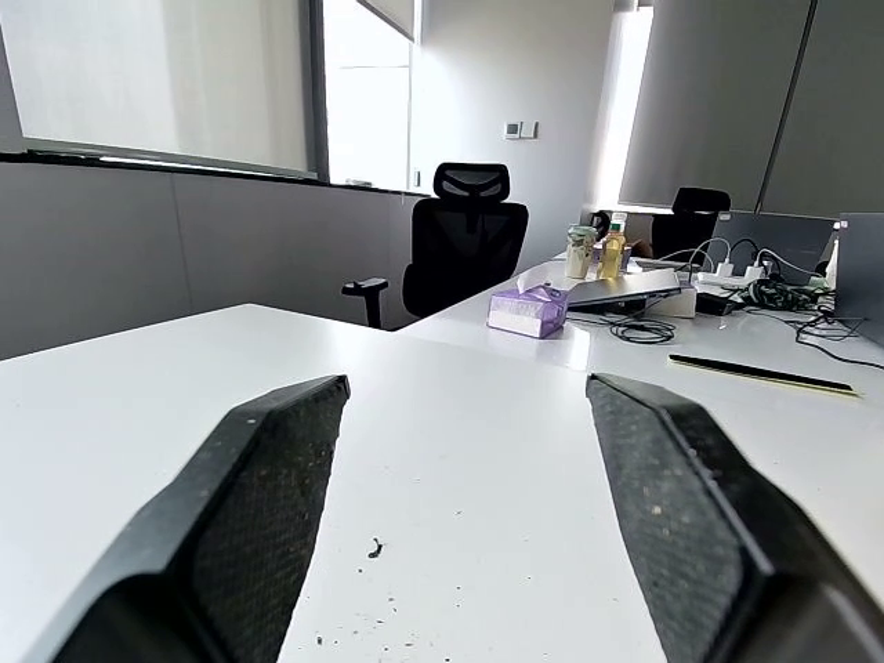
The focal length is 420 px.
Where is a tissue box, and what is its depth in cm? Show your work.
Pixel: (535, 311)
Edge pixels: (489, 312), (565, 312)
Size in the image = 565 - 489 = 76 px
Real size ≈ 12.5 cm
Distance = focal length × real size / size in the image = 420 × 12.5 / 76 = 69.1 cm
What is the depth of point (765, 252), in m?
1.212
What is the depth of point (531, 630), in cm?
19.9
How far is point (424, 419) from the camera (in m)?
0.379
